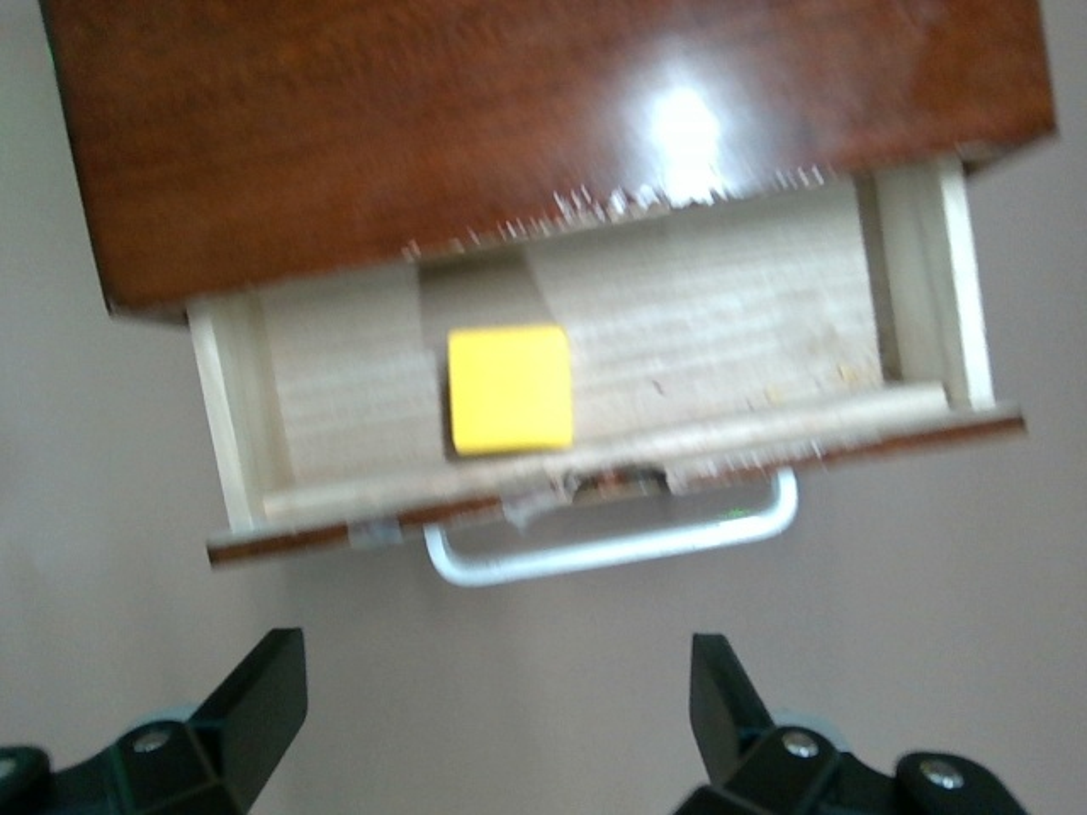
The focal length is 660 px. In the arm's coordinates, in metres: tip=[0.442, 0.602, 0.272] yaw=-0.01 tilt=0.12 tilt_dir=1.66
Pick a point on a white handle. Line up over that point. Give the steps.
White handle: at (484, 569)
Where the gripper would land: (533, 498)
Gap right in the image ≈ -0.018 m
Gap up in the image ≈ -0.011 m
Image right, in the arm's axes = (cos(yaw), sin(yaw)) = (cos(-0.01), sin(-0.01)) = (1.000, -0.010)
Image up, in the arm's axes = (-sin(yaw), cos(yaw)) = (0.010, 1.000)
Move = gap right · image right + gap up · image up = -0.018 · (1.000, -0.010) + (-0.011) · (0.010, 1.000) = (-0.018, -0.011) m
Goal = tip + move = (0.442, 0.602) + (-0.018, -0.011) = (0.424, 0.591) m
Distance to move = √((-0.018)² + (-0.011)²) = 0.021 m
Lined up before moving (within 0.02 m)? 0.021 ≥ 0.02, so no
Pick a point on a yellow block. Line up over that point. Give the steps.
Yellow block: at (512, 399)
Where the gripper would land: (533, 498)
Gap right in the image ≈ -0.004 m
Gap up in the image ≈ 0.064 m
Image right, in the arm's axes = (cos(yaw), sin(yaw)) = (cos(-0.01), sin(-0.01)) = (1.000, -0.010)
Image up, in the arm's axes = (-sin(yaw), cos(yaw)) = (0.010, 1.000)
Move = gap right · image right + gap up · image up = -0.004 · (1.000, -0.010) + 0.064 · (0.010, 1.000) = (-0.003, 0.064) m
Goal = tip + move = (0.442, 0.602) + (-0.003, 0.064) = (0.439, 0.666) m
Distance to move = √((-0.003)² + 0.064²) = 0.064 m
Lined up before moving (within 0.02 m)? 0.064 ≥ 0.02, so no
